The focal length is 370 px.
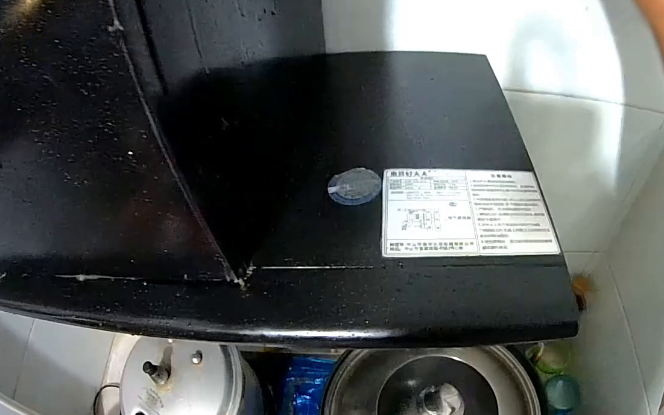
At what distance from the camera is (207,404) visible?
17.22 inches

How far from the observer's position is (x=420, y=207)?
187mm

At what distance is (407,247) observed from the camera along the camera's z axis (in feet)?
0.56

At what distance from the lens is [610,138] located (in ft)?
1.19

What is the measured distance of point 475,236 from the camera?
0.554ft

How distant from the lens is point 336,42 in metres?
0.33

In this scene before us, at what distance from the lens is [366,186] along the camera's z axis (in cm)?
20.2

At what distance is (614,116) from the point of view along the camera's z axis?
1.112 feet
